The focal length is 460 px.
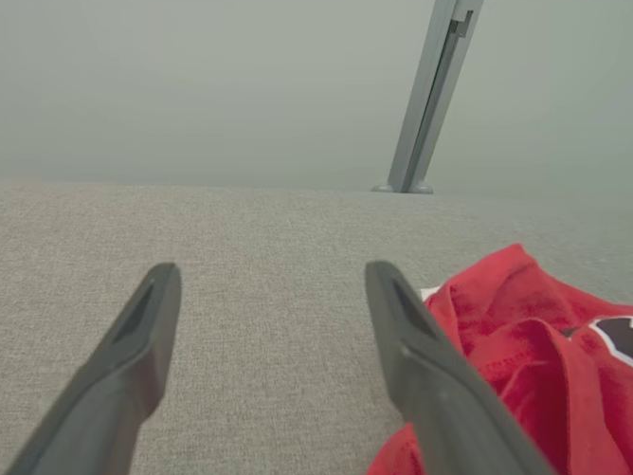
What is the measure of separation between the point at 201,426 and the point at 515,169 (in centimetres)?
75.0

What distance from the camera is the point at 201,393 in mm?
213

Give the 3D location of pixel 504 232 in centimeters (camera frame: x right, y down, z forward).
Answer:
(15.6, -0.4, 40.1)

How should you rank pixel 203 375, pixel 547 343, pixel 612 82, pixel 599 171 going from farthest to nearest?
pixel 599 171, pixel 612 82, pixel 203 375, pixel 547 343

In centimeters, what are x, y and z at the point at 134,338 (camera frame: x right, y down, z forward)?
(-3.3, 1.8, 8.0)

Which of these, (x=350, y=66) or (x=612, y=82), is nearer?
(x=350, y=66)

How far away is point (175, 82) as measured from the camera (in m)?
0.622

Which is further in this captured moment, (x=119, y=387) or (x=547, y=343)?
(x=547, y=343)

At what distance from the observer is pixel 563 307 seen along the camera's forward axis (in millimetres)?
255

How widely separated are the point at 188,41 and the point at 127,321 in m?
0.596

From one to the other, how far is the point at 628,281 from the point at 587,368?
0.770ft

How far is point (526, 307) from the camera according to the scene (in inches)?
9.66

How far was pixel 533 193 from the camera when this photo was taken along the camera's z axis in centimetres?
84.5

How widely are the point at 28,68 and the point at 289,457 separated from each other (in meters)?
0.612

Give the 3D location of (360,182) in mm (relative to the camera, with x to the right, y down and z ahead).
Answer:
(68, -88, 763)

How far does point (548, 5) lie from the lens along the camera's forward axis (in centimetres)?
66.5

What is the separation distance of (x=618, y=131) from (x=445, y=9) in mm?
385

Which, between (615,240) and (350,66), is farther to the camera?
(350,66)

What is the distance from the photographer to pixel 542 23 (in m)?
0.679

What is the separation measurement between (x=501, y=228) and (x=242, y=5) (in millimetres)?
423

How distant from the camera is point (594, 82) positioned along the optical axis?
743mm

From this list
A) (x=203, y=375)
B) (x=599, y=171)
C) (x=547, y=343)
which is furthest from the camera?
(x=599, y=171)

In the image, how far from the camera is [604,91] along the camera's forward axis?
75.5 centimetres
